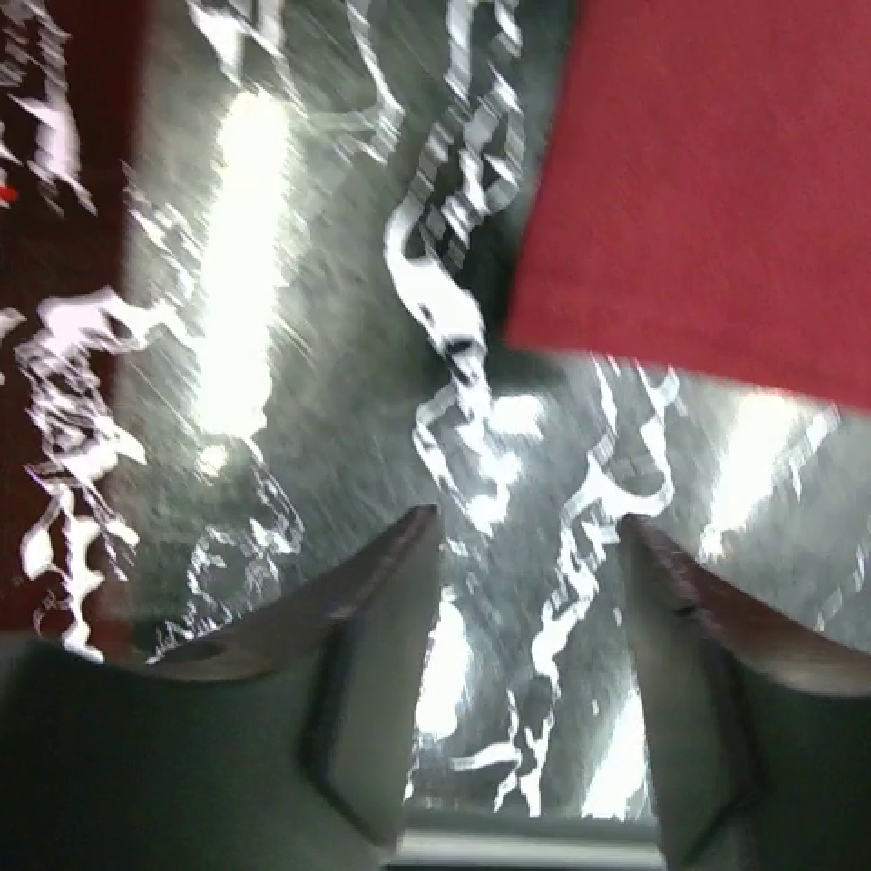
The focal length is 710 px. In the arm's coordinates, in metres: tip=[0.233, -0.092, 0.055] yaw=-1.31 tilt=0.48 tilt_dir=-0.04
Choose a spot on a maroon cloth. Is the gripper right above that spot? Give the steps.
Maroon cloth: pixel (848, 200)
Going straight down, the gripper lands at: (503, 439)
Offset right in the image ≈ 0.089 m
Offset up in the image ≈ 0.064 m
Image right, in the arm's axes = (cos(yaw), sin(yaw)) = (cos(-1.31), sin(-1.31)) = (0.258, -0.966)
Image up, in the arm's axes = (-sin(yaw), cos(yaw)) = (0.966, 0.258)
Move = offset right × image right + offset up × image up = 0.089 × (0.258, -0.966) + 0.064 × (0.966, 0.258) = (0.085, -0.069) m
Target = tip + move = (0.233, -0.092) + (0.085, -0.069) = (0.318, -0.161) m
Distance to move = √(0.085² + (-0.069)²) = 0.109 m
Lined up (within 0.02 m)? 0.109 ≥ 0.02, so no
